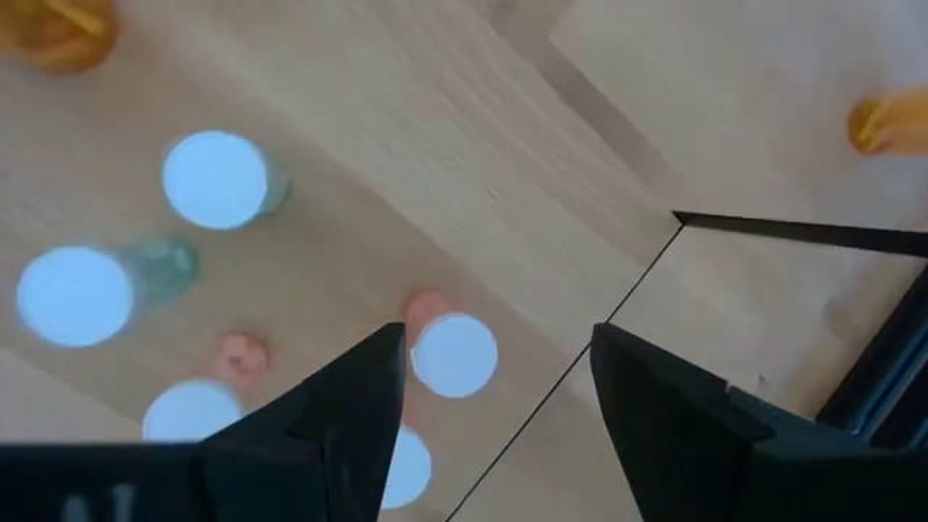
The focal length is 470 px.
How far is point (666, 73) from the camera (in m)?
0.269
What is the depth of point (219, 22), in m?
0.175
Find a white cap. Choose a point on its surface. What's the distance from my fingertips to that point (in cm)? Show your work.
Where the fingertips would meet: pixel (507, 340), depth ≈ 10.9 cm
White cap: pixel (76, 284), depth ≈ 12.1 cm
Ahead = object depth − fingertip depth = 12.1 − 10.9 = 1.2 cm
Right of the fingertips ≈ -11.1 cm
Down from the fingertips ≈ -1.2 cm
Straight-line distance = √(ahead² + right² + down²) = √(1.2² + (-11.1)² + (-1.2)²) = 11.2 cm
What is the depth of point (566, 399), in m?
0.281
